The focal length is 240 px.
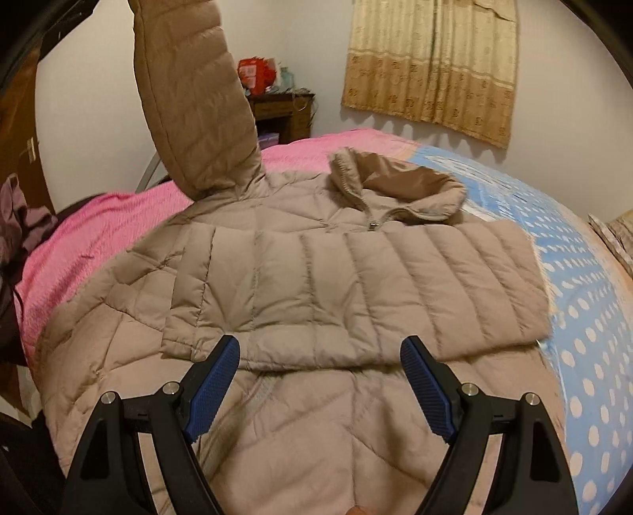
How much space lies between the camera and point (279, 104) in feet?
5.313

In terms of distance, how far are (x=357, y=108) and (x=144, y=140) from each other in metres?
1.745

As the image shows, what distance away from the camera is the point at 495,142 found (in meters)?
1.301

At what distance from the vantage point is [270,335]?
0.163m

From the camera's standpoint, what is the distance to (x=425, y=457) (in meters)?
0.097

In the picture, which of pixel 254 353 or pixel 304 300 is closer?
pixel 254 353

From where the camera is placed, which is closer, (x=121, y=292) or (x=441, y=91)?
(x=121, y=292)

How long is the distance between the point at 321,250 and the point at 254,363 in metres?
0.109

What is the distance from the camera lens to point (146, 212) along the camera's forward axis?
368mm

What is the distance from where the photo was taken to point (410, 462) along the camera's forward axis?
96mm

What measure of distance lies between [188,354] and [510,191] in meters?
1.034

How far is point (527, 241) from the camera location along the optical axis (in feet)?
0.725

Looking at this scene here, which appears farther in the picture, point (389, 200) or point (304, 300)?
point (389, 200)

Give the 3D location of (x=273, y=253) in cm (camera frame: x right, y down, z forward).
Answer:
(-3.9, -1.6, 20.4)

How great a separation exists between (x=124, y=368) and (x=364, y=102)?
2245 mm

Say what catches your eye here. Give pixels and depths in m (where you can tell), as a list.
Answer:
- bed [586,301]
- beige quilted puffer jacket [317,301]: 0.186 m
- wooden desk [285,111]: 1.713 m
- blue dotted sheet [594,337]
- pink blanket [87,246]
- collar [412,190]: 0.373 m

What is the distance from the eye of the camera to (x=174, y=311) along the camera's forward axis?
166mm

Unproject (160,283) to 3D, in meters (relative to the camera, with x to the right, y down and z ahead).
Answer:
(-0.144, 0.010, 0.187)
